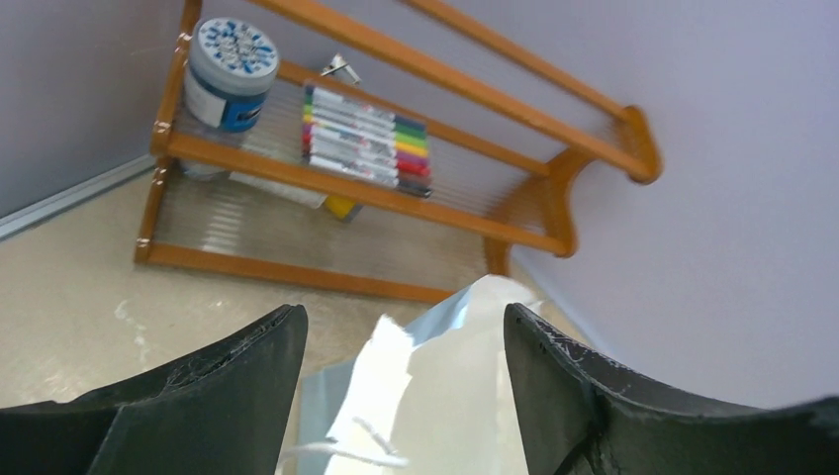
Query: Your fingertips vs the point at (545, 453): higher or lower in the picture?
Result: Higher
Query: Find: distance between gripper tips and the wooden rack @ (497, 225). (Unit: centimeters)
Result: Around 38.2 cm
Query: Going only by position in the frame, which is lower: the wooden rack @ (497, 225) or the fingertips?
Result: The fingertips
